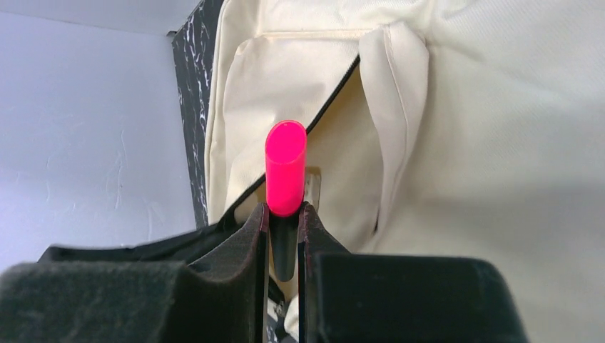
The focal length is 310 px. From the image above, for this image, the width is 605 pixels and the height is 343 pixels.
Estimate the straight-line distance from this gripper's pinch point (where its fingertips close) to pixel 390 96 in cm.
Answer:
8.5

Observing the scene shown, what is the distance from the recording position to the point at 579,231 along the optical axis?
0.125 metres

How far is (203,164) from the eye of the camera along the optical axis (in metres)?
0.604

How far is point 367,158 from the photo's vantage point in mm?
212

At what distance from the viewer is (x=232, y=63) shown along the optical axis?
278 millimetres

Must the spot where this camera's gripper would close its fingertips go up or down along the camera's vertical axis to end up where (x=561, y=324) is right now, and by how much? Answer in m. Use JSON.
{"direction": "down", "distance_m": 0.047}

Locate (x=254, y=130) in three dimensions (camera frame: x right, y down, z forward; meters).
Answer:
(-0.035, -0.031, 0.220)

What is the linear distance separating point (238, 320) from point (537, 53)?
0.504 feet

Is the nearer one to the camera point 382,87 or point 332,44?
point 382,87

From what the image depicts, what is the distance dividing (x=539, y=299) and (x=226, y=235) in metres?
0.172

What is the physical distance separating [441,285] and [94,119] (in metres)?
0.735

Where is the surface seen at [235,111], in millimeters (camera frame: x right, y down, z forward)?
(-54, -51, 247)

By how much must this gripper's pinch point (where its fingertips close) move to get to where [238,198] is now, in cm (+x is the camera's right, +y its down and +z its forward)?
(-3.3, -0.3, 4.7)

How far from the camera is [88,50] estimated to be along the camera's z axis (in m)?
0.615

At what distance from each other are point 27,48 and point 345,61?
659 mm

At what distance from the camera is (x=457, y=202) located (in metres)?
0.176

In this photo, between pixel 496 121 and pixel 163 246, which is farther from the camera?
pixel 163 246

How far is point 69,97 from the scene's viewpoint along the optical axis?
590 millimetres

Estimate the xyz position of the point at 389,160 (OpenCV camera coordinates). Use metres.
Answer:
(0.050, -0.008, 0.179)

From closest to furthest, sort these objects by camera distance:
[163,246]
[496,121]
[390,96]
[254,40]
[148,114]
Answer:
1. [496,121]
2. [390,96]
3. [163,246]
4. [254,40]
5. [148,114]

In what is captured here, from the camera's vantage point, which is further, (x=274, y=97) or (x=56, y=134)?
(x=56, y=134)

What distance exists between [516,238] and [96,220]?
27.07 inches

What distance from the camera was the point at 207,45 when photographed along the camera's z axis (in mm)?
536

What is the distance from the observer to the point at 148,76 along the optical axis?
680 mm

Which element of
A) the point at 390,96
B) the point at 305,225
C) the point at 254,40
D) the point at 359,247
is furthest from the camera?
the point at 254,40

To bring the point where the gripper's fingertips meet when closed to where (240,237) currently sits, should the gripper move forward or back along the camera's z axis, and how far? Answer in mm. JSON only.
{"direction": "back", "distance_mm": 51}

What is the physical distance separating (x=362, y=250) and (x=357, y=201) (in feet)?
0.121
